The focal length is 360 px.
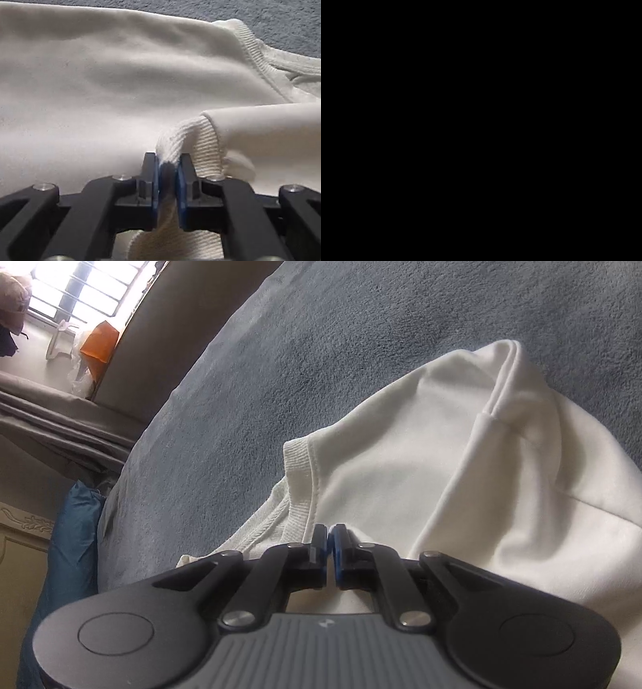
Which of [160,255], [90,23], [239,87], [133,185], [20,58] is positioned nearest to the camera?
[133,185]

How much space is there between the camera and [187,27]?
0.779ft

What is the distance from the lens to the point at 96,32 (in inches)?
8.08

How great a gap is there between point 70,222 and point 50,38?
134mm

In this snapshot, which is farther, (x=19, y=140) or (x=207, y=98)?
(x=207, y=98)

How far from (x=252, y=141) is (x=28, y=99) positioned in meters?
0.119

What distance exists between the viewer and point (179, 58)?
0.749 ft

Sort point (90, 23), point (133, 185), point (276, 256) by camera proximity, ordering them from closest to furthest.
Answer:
point (276, 256) < point (133, 185) < point (90, 23)

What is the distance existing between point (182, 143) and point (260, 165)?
0.203ft

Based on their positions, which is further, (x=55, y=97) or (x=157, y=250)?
(x=55, y=97)

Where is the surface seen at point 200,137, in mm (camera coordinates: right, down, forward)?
(19, 3, 166)

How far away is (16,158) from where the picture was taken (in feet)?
0.474

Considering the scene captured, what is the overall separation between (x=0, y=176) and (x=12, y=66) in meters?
0.060

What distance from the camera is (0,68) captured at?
163 millimetres

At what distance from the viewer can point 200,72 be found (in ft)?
0.755

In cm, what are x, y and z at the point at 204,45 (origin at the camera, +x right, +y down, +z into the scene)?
(3.1, -5.9, 24.2)

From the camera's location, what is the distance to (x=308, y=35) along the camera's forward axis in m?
0.321

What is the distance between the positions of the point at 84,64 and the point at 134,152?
58 millimetres

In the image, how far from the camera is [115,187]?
0.105 m

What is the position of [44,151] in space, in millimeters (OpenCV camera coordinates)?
(-52, 10, 154)

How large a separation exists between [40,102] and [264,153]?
0.406ft

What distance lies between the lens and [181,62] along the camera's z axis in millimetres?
225

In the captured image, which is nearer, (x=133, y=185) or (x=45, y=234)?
(x=45, y=234)
